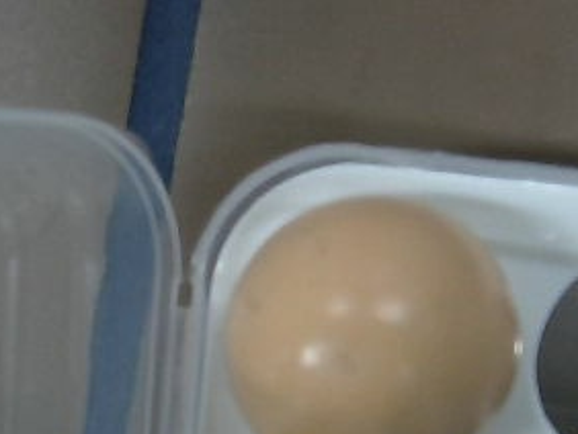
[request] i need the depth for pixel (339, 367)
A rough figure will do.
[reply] 12cm
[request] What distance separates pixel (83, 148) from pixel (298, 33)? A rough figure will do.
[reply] 4cm
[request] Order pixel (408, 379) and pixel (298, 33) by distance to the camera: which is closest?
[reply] Pixel (408, 379)
